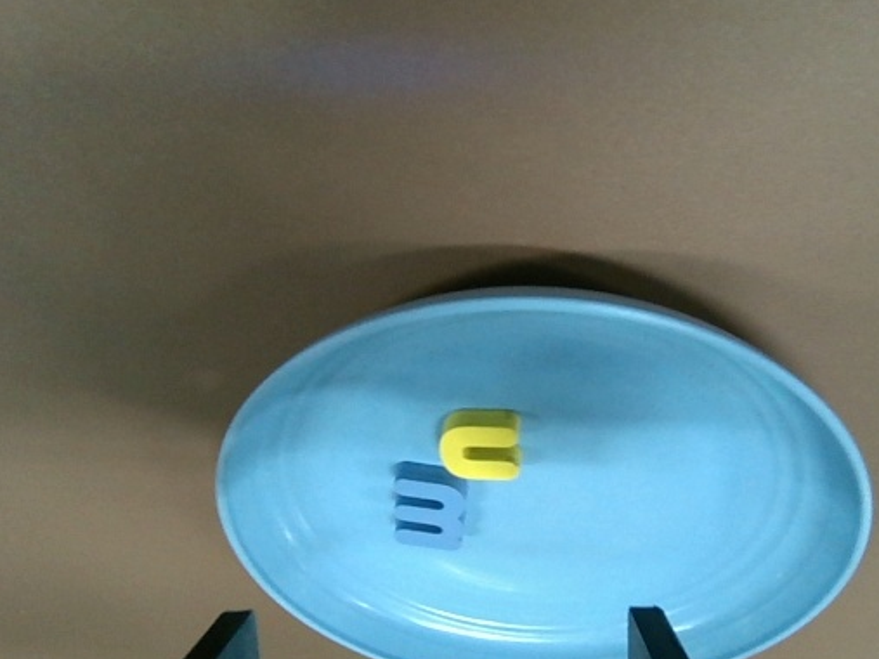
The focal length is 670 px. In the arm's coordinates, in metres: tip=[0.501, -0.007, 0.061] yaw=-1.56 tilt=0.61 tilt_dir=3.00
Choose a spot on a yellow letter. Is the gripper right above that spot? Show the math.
Yellow letter: pixel (481, 441)
Going straight down, the gripper lands at: (468, 462)
Gap right in the picture ≈ 0.004 m
Gap up in the picture ≈ 0.008 m
Picture right, in the arm's axes = (cos(yaw), sin(yaw)) = (cos(-1.56), sin(-1.56)) = (0.011, -1.000)
Picture up, in the arm's axes = (-sin(yaw), cos(yaw)) = (1.000, 0.011)
Move = gap right * picture right + gap up * picture up = 0.004 * (0.011, -1.000) + 0.008 * (1.000, 0.011) = (0.008, -0.004) m
Goal = tip + move = (0.501, -0.007) + (0.008, -0.004) = (0.509, -0.011) m
Length of the move = sqrt(0.008^2 + (-0.004)^2) = 0.009 m
Lined up (within 0.02 m)? 0.009 < 0.02, so yes
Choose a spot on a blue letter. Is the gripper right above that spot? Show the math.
Blue letter: pixel (434, 505)
Going straight down, the gripper lands at: (468, 462)
Gap right in the picture ≈ -0.013 m
Gap up in the picture ≈ -0.027 m
Picture right, in the arm's axes = (cos(yaw), sin(yaw)) = (cos(-1.56), sin(-1.56)) = (0.011, -1.000)
Picture up, in the arm's axes = (-sin(yaw), cos(yaw)) = (1.000, 0.011)
Move = gap right * picture right + gap up * picture up = -0.013 * (0.011, -1.000) + (-0.027) * (1.000, 0.011) = (-0.027, 0.013) m
Goal = tip + move = (0.501, -0.007) + (-0.027, 0.013) = (0.474, 0.006) m
Length of the move = sqrt((-0.027)^2 + 0.013^2) = 0.030 m
Lined up (within 0.02 m)? 0.030 >= 0.02, so no
